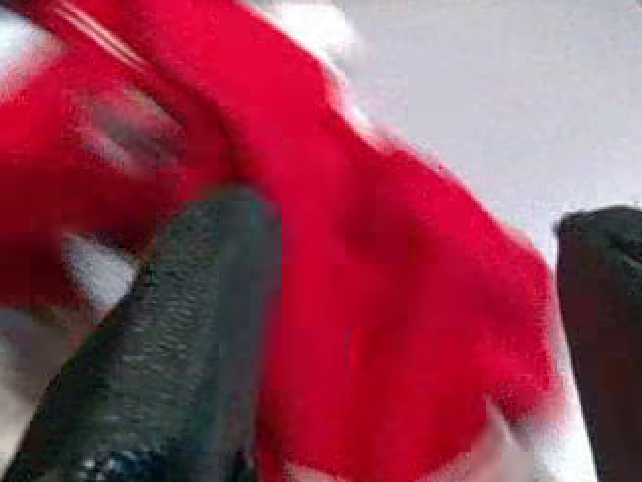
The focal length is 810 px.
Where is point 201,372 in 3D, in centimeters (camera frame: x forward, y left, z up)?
(6.5, 0.9, -1.0)

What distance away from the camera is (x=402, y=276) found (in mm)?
232

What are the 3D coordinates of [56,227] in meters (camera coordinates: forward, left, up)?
(0.241, 0.079, 0.004)

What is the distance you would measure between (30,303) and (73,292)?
0.015m

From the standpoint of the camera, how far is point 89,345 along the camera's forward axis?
69 millimetres

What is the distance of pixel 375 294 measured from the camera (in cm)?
22.9

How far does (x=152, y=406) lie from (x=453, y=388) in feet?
0.475

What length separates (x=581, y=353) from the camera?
9.3 cm

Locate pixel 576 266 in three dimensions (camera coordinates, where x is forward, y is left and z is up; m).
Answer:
(0.092, -0.030, -0.003)

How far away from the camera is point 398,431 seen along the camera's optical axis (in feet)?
0.610

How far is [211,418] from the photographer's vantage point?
0.065 m

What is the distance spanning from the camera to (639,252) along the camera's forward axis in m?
0.080

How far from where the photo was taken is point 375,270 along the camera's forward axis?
0.777 feet

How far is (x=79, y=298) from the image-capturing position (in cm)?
25.0
